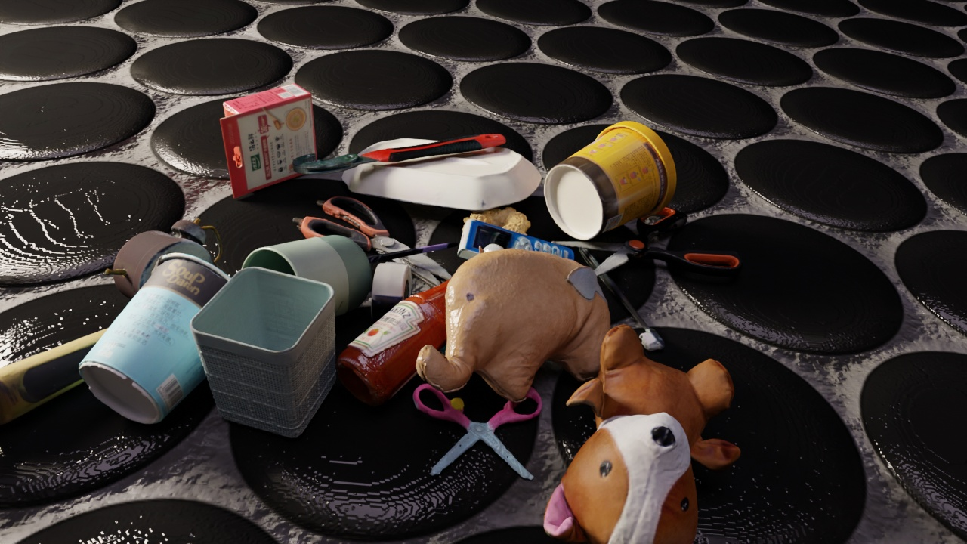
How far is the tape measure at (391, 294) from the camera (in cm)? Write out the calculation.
Edge pixels: (380, 262), (375, 320)
Physical size parallel to the image plane: about 5.8 cm
Size in pixels = sqrt((380 - 375)^2 + (320 - 262)^2) = 58 px
Focal length: about 690 px
Depth = focal length * physical size / size in pixels = 690 * 5.8 / 58 = 69.0 cm
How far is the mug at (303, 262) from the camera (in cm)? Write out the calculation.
Edge pixels: (256, 248), (363, 302)
Physical size parallel to the image plane: about 11.8 cm
Size in pixels = sqrt((363 - 256)^2 + (302 - 248)^2) = 120 px
Depth = focal length * physical size / size in pixels = 690 * 11.8 / 120 = 67.9 cm
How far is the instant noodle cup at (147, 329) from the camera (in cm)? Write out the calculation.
Edge pixels: (217, 267), (110, 408)
Physical size parallel to the image plane: about 15.4 cm
Size in pixels = sqrt((217 - 110)^2 + (408 - 267)^2) = 177 px
Depth = focal length * physical size / size in pixels = 690 * 15.4 / 177 = 60.0 cm
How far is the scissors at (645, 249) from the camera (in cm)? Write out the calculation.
Edge pixels: (555, 242), (740, 266)
Physical size parallel to the image plane: about 22.2 cm
Size in pixels = sqrt((740 - 555)^2 + (266 - 242)^2) = 187 px
Depth = focal length * physical size / size in pixels = 690 * 22.2 / 187 = 81.9 cm
